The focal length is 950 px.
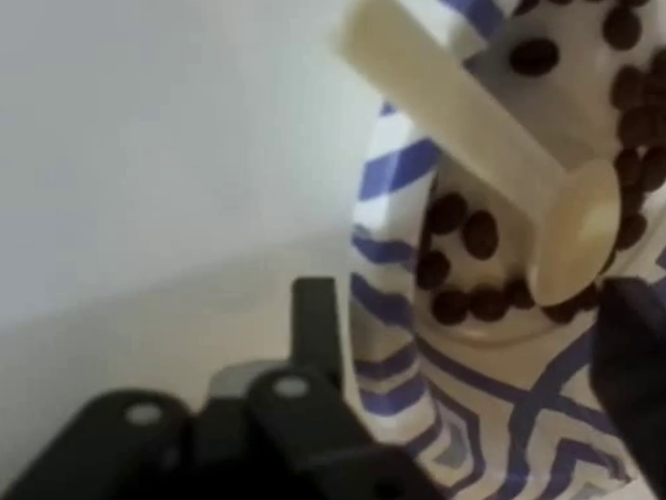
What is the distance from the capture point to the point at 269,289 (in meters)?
0.194

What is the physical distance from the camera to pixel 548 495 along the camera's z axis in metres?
0.207

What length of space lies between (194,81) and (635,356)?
0.086 metres

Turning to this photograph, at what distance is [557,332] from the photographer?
238 mm

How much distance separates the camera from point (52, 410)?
0.175m

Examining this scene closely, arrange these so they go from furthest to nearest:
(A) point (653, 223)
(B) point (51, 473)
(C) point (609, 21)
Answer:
(A) point (653, 223)
(C) point (609, 21)
(B) point (51, 473)

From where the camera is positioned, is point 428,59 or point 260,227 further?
point 260,227

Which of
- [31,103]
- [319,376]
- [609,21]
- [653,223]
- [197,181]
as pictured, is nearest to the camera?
[319,376]

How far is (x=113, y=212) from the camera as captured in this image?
167 mm

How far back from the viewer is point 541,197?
182 mm

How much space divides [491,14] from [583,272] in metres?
0.100

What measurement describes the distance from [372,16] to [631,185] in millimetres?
138

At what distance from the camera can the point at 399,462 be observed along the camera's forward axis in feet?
0.331

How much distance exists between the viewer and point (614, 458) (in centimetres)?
22.1

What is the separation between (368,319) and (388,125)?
33mm

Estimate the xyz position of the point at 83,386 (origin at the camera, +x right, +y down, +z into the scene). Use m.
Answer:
(-0.047, 0.026, 0.177)

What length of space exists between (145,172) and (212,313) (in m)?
0.035

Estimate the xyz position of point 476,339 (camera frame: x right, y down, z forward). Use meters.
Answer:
(0.033, 0.021, 0.225)

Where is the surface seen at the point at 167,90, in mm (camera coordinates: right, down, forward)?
(-29, -28, 164)

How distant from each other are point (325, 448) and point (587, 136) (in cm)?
14.0

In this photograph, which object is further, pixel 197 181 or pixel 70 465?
pixel 197 181

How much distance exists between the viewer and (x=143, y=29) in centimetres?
15.7

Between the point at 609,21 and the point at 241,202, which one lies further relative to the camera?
the point at 609,21
